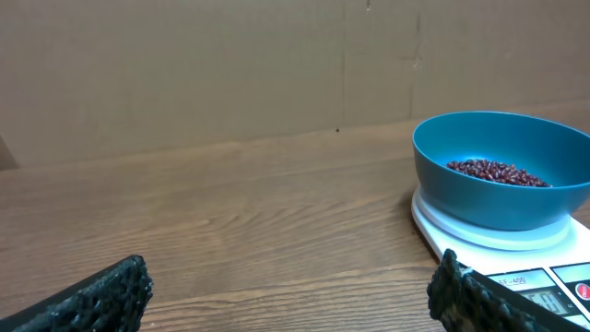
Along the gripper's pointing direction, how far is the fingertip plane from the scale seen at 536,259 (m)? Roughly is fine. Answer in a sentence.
Along where the gripper points, the separation between its tips and the scale seen at 536,259 is 0.13 m.
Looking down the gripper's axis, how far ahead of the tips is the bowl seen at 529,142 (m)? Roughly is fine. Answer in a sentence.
The axial distance from the jaws to the bowl seen at 529,142 is 0.25 m.
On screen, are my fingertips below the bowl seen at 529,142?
Yes.
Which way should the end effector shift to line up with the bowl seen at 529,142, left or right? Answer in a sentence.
Aligning the TCP with the bowl seen at 529,142 requires a shift to the right.
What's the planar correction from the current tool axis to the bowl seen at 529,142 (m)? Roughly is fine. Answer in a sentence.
Aligning the claw with the bowl seen at 529,142 in the tool frame takes 0.27 m to the right and 0.05 m down.
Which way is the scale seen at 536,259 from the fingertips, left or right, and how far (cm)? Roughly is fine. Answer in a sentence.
The lateral move that lines the hand up with the scale seen at 536,259 is 22 cm to the right.
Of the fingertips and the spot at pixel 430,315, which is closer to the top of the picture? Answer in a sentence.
The fingertips are nearer the top of the picture than the spot at pixel 430,315.
